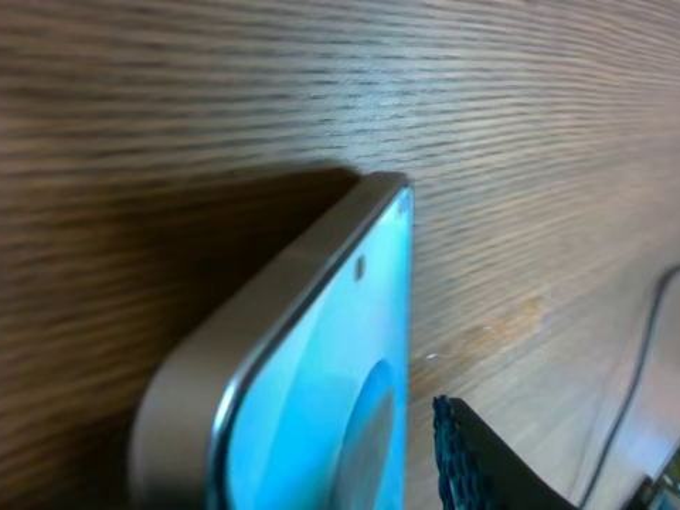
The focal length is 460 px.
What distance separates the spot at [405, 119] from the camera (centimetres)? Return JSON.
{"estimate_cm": 9.5}

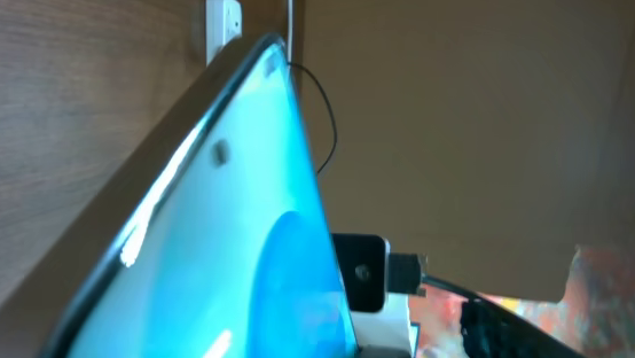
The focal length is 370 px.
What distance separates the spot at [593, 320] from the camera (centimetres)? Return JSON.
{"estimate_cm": 226.5}

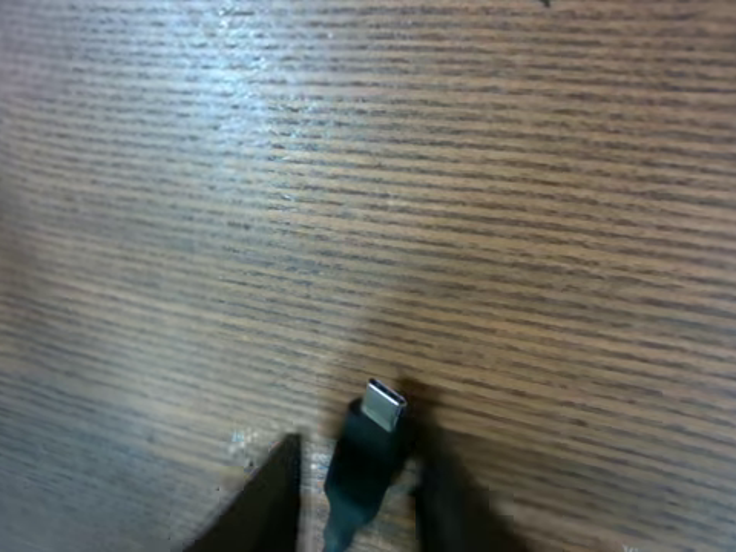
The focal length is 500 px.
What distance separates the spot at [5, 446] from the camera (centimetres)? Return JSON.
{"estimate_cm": 13.4}

